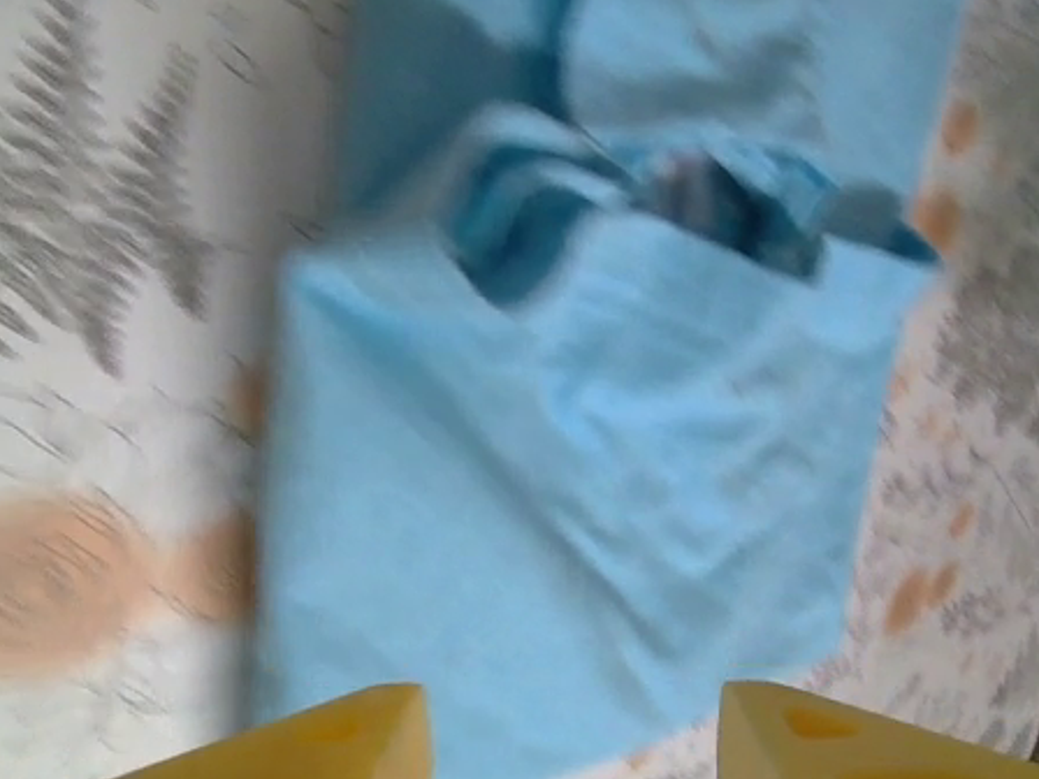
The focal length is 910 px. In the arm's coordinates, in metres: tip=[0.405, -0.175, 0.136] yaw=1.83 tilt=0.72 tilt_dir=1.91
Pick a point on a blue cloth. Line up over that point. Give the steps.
Blue cloth: at (585, 348)
Where the gripper would land: (165, 391)
Error right in the picture ≈ 0.099 m
Error up in the picture ≈ -0.013 m (as if seen from straight overhead; perspective puts the point's pixel above the landing spot)
Picture right, in the arm's axes = (cos(yaw), sin(yaw)) = (cos(1.83), sin(1.83)) = (-0.256, 0.967)
Picture up, in the arm's axes = (-sin(yaw), cos(yaw)) = (-0.967, -0.256)
Move = error right × picture right + error up × picture up = 0.099 × (-0.256, 0.967) + (-0.013) × (-0.967, -0.256) = (-0.013, 0.099) m
New position = tip + move = (0.405, -0.175) + (-0.013, 0.099) = (0.392, -0.076) m
Distance to move = √((-0.013)² + 0.099²) = 0.100 m
Lined up before the move (within 0.02 m)? 0.100 ≥ 0.02, so no
